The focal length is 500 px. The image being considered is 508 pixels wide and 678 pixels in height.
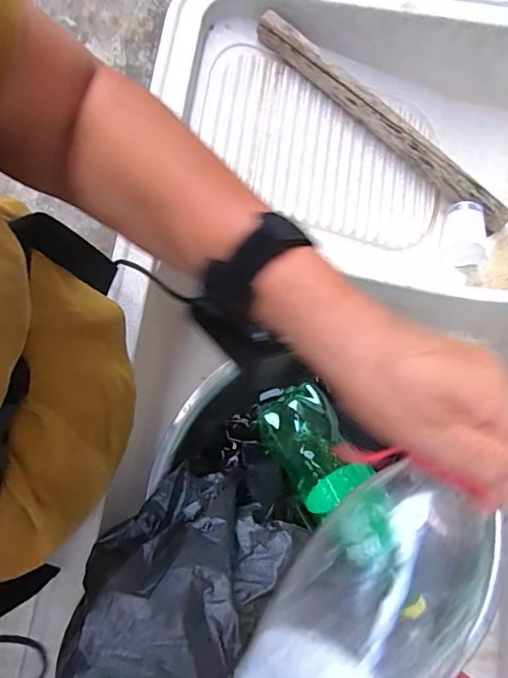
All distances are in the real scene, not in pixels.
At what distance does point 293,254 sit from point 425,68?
1.988 feet

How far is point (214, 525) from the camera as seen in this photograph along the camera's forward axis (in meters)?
0.472

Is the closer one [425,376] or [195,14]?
[425,376]

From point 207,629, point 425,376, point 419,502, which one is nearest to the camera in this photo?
point 425,376

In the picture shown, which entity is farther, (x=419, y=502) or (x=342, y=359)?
(x=419, y=502)

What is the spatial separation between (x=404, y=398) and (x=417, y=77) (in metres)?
0.667

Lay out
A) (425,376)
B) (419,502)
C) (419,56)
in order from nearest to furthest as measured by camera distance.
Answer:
1. (425,376)
2. (419,502)
3. (419,56)

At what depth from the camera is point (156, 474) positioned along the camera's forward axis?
569 mm

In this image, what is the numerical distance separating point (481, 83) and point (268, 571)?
696mm

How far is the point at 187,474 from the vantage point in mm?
560

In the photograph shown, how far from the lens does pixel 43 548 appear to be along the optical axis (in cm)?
31.6

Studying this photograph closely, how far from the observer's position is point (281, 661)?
236 millimetres

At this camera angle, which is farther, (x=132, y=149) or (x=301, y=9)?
(x=301, y=9)

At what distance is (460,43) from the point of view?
2.172 ft

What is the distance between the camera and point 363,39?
66.9 centimetres

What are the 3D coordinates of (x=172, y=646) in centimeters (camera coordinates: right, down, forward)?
(-6.4, 24.0, 38.7)

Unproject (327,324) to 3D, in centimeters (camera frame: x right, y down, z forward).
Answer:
(3.4, -0.7, 23.6)

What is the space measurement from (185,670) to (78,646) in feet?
0.278

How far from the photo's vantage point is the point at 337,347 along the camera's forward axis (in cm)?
23.3

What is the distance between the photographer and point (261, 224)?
254 millimetres

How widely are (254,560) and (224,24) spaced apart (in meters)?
0.648

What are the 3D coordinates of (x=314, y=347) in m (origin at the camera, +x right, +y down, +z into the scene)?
(0.029, 0.004, 0.238)

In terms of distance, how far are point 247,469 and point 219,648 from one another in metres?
0.243
